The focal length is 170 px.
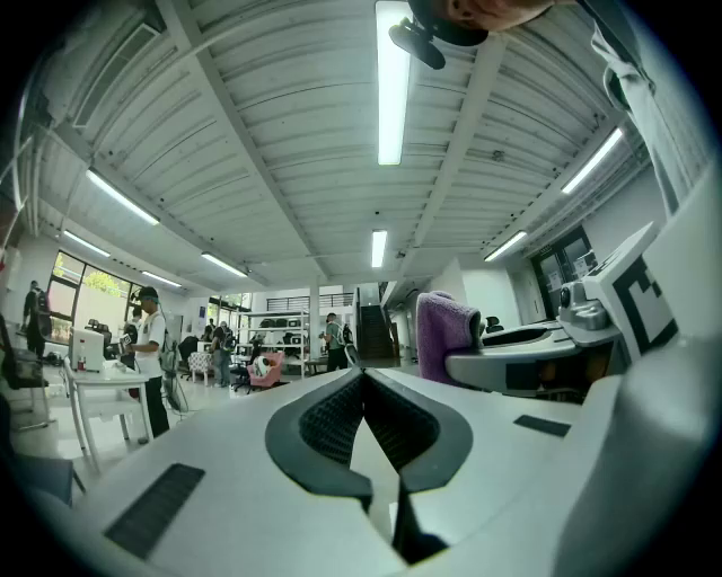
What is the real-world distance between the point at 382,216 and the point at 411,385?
9.871 ft

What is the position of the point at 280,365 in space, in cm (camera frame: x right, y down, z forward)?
(-189.7, 184.9, 350.6)

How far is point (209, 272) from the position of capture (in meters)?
3.64

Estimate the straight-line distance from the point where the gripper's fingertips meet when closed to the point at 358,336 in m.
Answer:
5.91

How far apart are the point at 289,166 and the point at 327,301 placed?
407.8cm

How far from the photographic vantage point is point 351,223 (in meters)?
2.92

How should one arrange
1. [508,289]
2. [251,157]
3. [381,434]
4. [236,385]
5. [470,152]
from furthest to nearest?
[508,289], [236,385], [470,152], [251,157], [381,434]

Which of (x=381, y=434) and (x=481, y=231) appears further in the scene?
(x=481, y=231)

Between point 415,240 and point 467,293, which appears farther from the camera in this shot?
point 467,293

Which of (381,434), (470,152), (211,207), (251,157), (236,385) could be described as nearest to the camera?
(381,434)

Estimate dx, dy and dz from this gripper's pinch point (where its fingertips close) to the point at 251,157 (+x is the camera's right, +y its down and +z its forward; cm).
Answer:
(-119.4, -143.1, 125.1)

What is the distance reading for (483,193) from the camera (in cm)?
224.2

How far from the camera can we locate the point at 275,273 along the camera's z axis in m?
4.49

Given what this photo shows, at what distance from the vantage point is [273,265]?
4.03 meters

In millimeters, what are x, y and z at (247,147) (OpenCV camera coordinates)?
(-1190, -1446, 1266)

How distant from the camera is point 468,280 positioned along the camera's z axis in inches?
155.37

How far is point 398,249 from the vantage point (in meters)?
3.84

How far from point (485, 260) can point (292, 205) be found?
4.47 m

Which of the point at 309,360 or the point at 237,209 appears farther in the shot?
the point at 309,360

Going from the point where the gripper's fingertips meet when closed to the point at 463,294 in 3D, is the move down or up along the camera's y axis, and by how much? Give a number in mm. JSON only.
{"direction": "down", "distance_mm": 168}

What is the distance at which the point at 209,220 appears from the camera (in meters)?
2.23

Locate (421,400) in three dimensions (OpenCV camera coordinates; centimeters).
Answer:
(2.5, 4.9, 6.2)

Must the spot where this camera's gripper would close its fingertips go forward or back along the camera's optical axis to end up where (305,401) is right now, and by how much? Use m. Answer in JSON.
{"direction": "back", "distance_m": 0.046}

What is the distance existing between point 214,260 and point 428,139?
405.2 centimetres

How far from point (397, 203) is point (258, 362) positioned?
4.18m

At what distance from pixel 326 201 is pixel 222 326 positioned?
151.02 inches

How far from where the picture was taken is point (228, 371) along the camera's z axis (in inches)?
128.44
